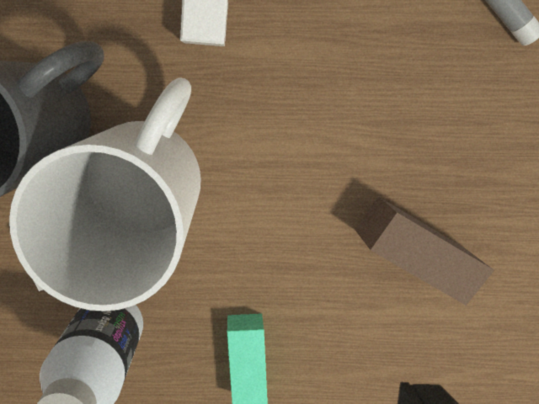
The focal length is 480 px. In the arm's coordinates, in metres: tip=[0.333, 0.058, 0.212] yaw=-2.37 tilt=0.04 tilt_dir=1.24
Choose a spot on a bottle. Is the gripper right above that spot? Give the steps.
Bottle: pixel (91, 357)
Going straight down, the gripper lands at: (213, 174)
Gap right in the image ≈ -0.065 m
Gap up in the image ≈ -0.094 m
Image right, in the arm's axes = (cos(yaw), sin(yaw)) = (cos(-2.37), sin(-2.37)) = (-0.717, -0.697)
Image up, in the arm's axes = (-sin(yaw), cos(yaw)) = (0.697, -0.717)
Move = gap right × image right + gap up × image up = -0.065 × (-0.717, -0.697) + (-0.094) × (0.697, -0.717) = (-0.019, 0.113) m
New position = tip + move = (0.333, 0.058) + (-0.019, 0.113) = (0.314, 0.171) m
Distance to move = √((-0.019)² + 0.113²) = 0.115 m
Lined up (within 0.02 m)? 0.115 ≥ 0.02, so no
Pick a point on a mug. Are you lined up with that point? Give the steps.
Mug: pixel (109, 210)
Going straight down, the gripper lands at: (213, 174)
Gap right in the image ≈ -0.070 m
Gap up in the image ≈ -0.027 m
Image right, in the arm's axes = (cos(yaw), sin(yaw)) = (cos(-2.37), sin(-2.37)) = (-0.717, -0.697)
Image up, in the arm's axes = (-sin(yaw), cos(yaw)) = (0.697, -0.717)
Move = gap right × image right + gap up × image up = -0.070 × (-0.717, -0.697) + (-0.027) × (0.697, -0.717) = (0.031, 0.068) m
New position = tip + move = (0.333, 0.058) + (0.031, 0.068) = (0.364, 0.126) m
Distance to move = √(0.031² + 0.068²) = 0.075 m
Lined up (within 0.02 m)? 0.075 ≥ 0.02, so no
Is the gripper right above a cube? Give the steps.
Cube: pixel (204, 22)
Going straight down, the gripper lands at: (213, 174)
Gap right in the image ≈ -0.006 m
Gap up in the image ≈ 0.093 m
Image right, in the arm's axes = (cos(yaw), sin(yaw)) = (cos(-2.37), sin(-2.37)) = (-0.717, -0.697)
Image up, in the arm's axes = (-sin(yaw), cos(yaw)) = (0.697, -0.717)
Move = gap right × image right + gap up × image up = -0.006 × (-0.717, -0.697) + 0.093 × (0.697, -0.717) = (0.069, -0.062) m
New position = tip + move = (0.333, 0.058) + (0.069, -0.062) = (0.402, -0.004) m
Distance to move = √(0.069² + (-0.062)²) = 0.093 m
Lined up (within 0.02 m)? 0.093 ≥ 0.02, so no
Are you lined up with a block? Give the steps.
Block: pixel (247, 358)
Going straight down, the gripper lands at: (213, 174)
Gap right in the image ≈ 0.027 m
Gap up in the image ≈ -0.126 m
Image right, in the arm's axes = (cos(yaw), sin(yaw)) = (cos(-2.37), sin(-2.37)) = (-0.717, -0.697)
Image up, in the arm's axes = (-sin(yaw), cos(yaw)) = (0.697, -0.717)
Move = gap right × image right + gap up × image up = 0.027 × (-0.717, -0.697) + (-0.126) × (0.697, -0.717) = (-0.107, 0.072) m
New position = tip + move = (0.333, 0.058) + (-0.107, 0.072) = (0.226, 0.130) m
Distance to move = √((-0.107)² + 0.072²) = 0.129 m
Lined up (within 0.02 m)? 0.129 ≥ 0.02, so no
